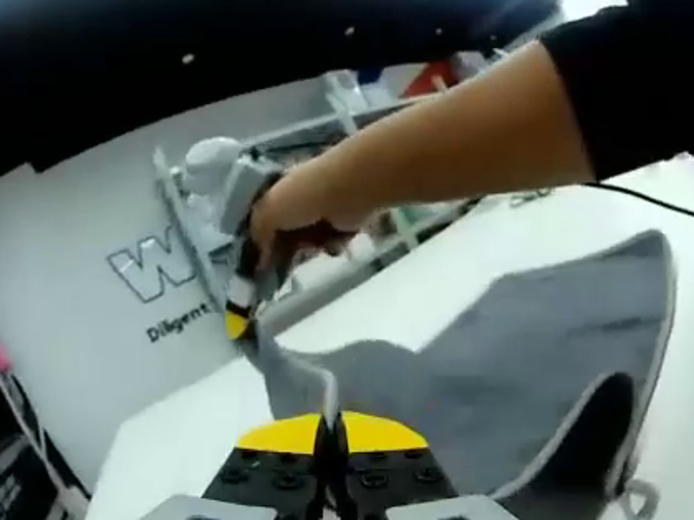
[request] Going by depth from the camera, is point (x=345, y=341) the nearer one relative to point (x=494, y=404)?
[reply] No
[request] Calculate the distance from point (x=333, y=267) to point (x=48, y=206). A rough figure will do.
[reply] Around 234 centimeters.
[request] How far into the scene is point (x=58, y=373), counting from the camera? A rough figure will do.
[reply] Roughly 176 centimeters.
[request] From where the camera stands, is point (x=116, y=517) or point (x=383, y=105) closer?
[reply] point (x=116, y=517)
